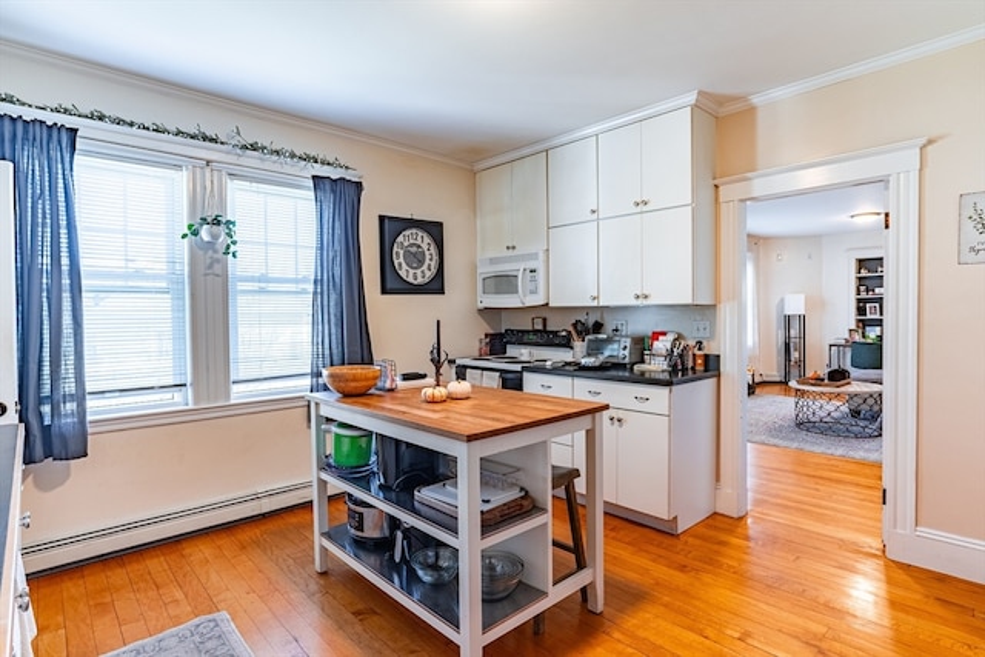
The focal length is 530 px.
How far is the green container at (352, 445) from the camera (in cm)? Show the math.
Endpoints: (343, 423), (343, 469)
Actual span ≈ 21.7 cm
Span in the image = 469 - 423 = 46 px
Depth = focal length * actual span / span in the image = 530 * 21.7 / 46 = 250.0 cm
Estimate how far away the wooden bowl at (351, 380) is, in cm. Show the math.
Endpoints: (323, 376), (380, 375)
Actual span ≈ 27.5 cm
Span in the image = sqrt((380 - 323)^2 + (376 - 375)^2) = 57 px
Depth = focal length * actual span / span in the image = 530 * 27.5 / 57 = 255.7 cm
